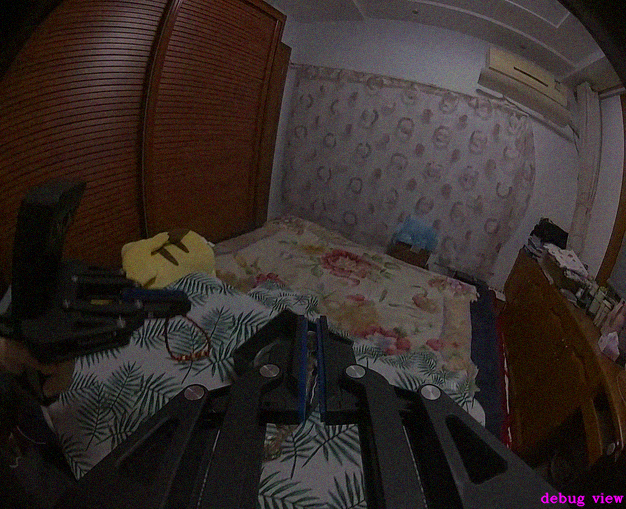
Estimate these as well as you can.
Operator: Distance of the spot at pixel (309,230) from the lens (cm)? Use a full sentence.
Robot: In this image, the depth of the spot at pixel (309,230) is roughly 150.5cm.
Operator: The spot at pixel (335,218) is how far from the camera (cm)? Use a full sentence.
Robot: From where the picture was taken, the spot at pixel (335,218) is about 224.8cm away.
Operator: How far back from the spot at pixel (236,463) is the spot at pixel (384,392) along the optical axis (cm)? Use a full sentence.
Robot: From the viewpoint, the spot at pixel (384,392) is farther than the spot at pixel (236,463) by approximately 2.6cm.
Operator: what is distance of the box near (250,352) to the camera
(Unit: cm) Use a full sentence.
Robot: The range from the camera to the box near (250,352) is 33.6cm.
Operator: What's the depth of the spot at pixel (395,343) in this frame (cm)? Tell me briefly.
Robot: The spot at pixel (395,343) sits 78.0cm from the camera.
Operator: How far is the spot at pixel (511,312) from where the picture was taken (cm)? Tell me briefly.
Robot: The scene depth at the spot at pixel (511,312) is 139.3cm.
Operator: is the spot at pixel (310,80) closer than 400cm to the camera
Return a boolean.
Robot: True
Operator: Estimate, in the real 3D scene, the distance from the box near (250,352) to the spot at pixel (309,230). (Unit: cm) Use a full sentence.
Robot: The real-world distance between the box near (250,352) and the spot at pixel (309,230) is approximately 122.0cm.
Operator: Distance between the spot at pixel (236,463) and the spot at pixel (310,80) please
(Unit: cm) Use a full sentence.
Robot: As the crow flies, the spot at pixel (236,463) to the spot at pixel (310,80) is 249.1cm.
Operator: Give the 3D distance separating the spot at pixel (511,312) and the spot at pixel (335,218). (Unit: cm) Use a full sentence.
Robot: The spot at pixel (335,218) lies at a distance from the spot at pixel (511,312) of about 180.1cm.
